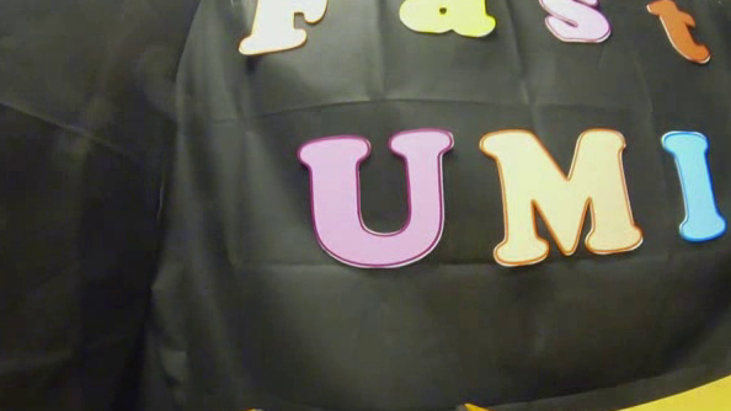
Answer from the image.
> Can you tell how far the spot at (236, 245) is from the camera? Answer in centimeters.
Roughly 78.1 cm.
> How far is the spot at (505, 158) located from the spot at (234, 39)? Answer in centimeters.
I'd say 71.5 cm.
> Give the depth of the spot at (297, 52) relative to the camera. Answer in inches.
Its depth is about 32.7 in.
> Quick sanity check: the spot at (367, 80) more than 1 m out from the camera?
No.
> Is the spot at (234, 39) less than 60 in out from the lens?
Yes.
